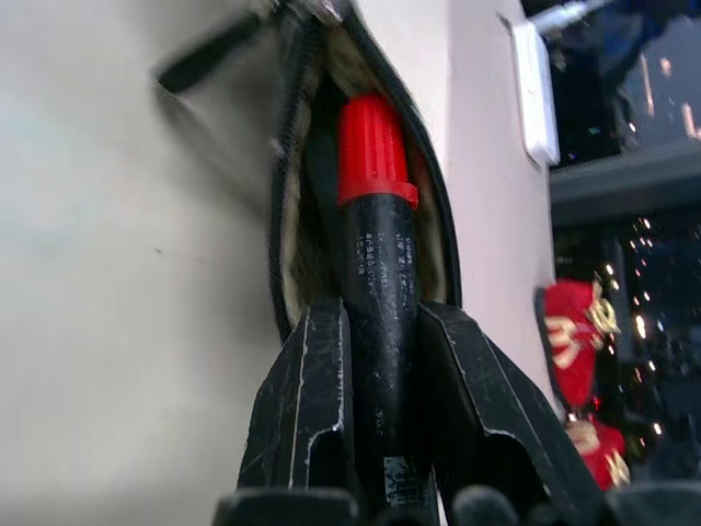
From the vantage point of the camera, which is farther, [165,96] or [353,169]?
[165,96]

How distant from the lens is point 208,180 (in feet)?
0.545

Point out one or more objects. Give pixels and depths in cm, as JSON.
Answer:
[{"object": "red marker", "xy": [372, 197], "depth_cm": 10.1}]

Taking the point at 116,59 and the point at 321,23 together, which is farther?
the point at 116,59

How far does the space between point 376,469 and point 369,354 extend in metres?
0.020

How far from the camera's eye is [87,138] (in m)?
0.132

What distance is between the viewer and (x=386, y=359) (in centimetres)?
8.2

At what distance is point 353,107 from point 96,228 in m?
0.085

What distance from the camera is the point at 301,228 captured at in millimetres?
125

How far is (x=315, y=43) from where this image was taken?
0.117 m

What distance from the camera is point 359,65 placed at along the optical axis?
4.31 inches

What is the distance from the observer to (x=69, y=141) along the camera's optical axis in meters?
0.128

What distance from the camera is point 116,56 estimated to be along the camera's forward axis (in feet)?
0.474

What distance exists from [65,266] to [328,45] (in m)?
0.095

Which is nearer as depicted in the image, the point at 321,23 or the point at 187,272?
the point at 321,23

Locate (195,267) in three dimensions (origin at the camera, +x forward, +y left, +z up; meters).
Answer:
(0.155, 0.054, -0.002)

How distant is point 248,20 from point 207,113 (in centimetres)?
4.5

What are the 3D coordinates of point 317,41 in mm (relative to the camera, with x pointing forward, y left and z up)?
(116, 8, 60)
